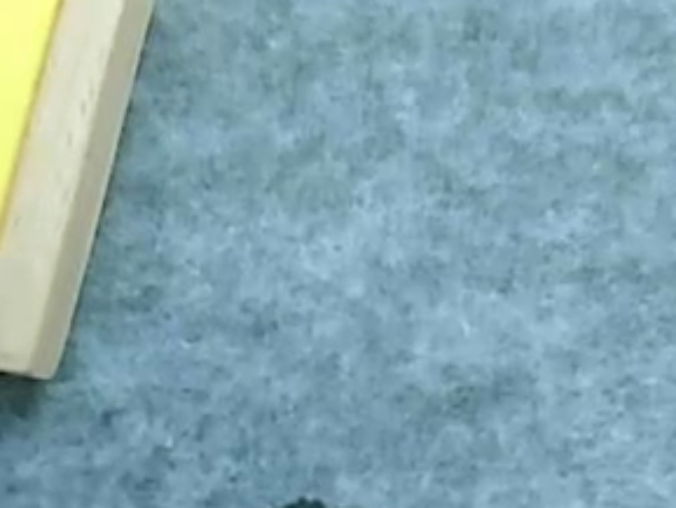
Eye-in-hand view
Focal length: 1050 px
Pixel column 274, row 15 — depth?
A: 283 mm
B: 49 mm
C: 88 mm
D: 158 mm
D
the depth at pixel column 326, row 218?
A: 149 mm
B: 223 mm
A
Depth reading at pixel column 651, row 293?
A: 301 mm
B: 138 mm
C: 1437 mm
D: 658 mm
B
